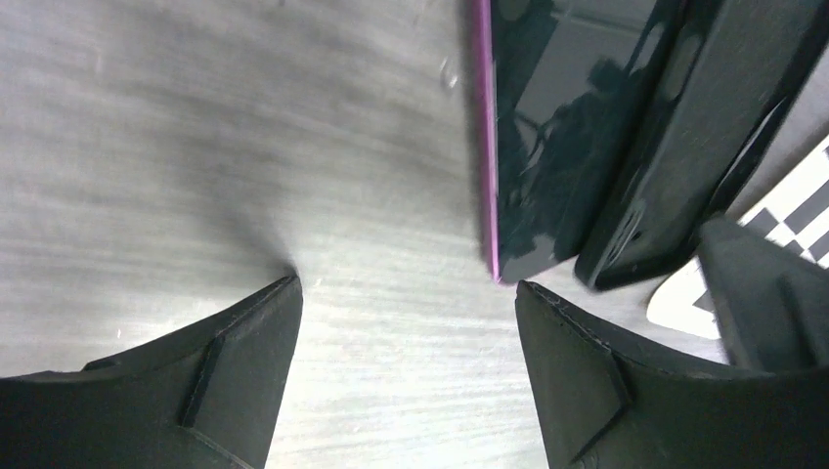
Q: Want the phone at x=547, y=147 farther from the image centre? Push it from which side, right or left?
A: left
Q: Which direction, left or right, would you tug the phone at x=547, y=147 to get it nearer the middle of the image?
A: left
